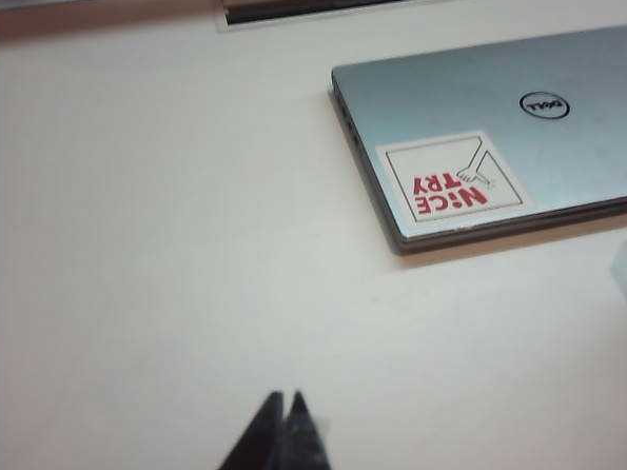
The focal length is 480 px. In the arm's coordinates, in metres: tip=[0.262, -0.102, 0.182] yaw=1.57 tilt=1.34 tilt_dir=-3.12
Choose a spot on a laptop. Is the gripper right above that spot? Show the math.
Laptop: pixel (513, 122)
Going straight down, the gripper lands: below the image
Gap right in the image ≈ 0.146 m
Gap up in the image ≈ 0.299 m
Image right, in the arm's axes = (cos(yaw), sin(yaw)) = (cos(1.57), sin(1.57)) = (0.001, 1.000)
Image up, in the arm's axes = (-sin(yaw), cos(yaw)) = (-1.000, 0.001)
Move = gap right * image right + gap up * image up = 0.146 * (0.001, 1.000) + 0.299 * (-1.000, 0.001) = (-0.299, 0.146) m
Goal = tip + move = (0.262, -0.102) + (-0.299, 0.146) = (-0.037, 0.044) m
Length of the move = sqrt((-0.299)^2 + 0.146^2) = 0.333 m
Lined up (within 0.02 m)? 0.333 >= 0.02, so no
